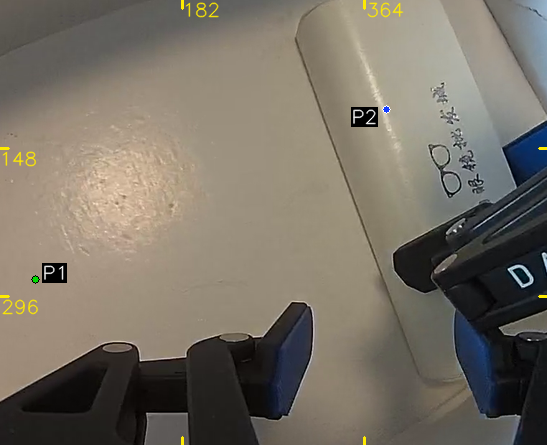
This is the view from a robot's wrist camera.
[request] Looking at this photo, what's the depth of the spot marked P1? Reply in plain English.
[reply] The spot marked P1 is at a depth of 18.6 cm.
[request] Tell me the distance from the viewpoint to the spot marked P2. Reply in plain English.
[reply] Along the camera's viewing axis, the spot marked P2 is 19.8 cm out.
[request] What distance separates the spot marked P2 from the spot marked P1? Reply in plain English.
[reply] The direct distance between the spot marked P2 and the spot marked P1 works out to 14.7 cm.
